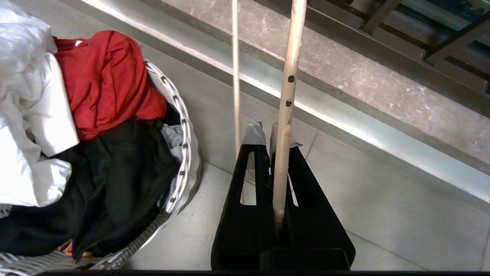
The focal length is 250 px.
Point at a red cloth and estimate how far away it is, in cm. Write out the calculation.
Pixel: (113, 97)
Opposite edges: (97, 32), (123, 122)
Size in the image = √((123 − 97)² + (122 − 32)²) = 94 px
True size ≈ 12.6 cm
Distance = focal length × true size / size in the image = 250 × 12.6 / 94 = 33.5 cm
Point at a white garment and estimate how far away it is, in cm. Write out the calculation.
Pixel: (36, 120)
Opposite edges: (39, 19), (39, 206)
Size in the image = 206 − 19 = 187 px
True size ≈ 23.0 cm
Distance = focal length × true size / size in the image = 250 × 23.0 / 187 = 30.7 cm
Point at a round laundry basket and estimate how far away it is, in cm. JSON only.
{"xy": [63, 261], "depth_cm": 35.3}
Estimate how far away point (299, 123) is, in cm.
73.4
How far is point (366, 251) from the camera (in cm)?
68.2
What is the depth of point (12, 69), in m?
0.278
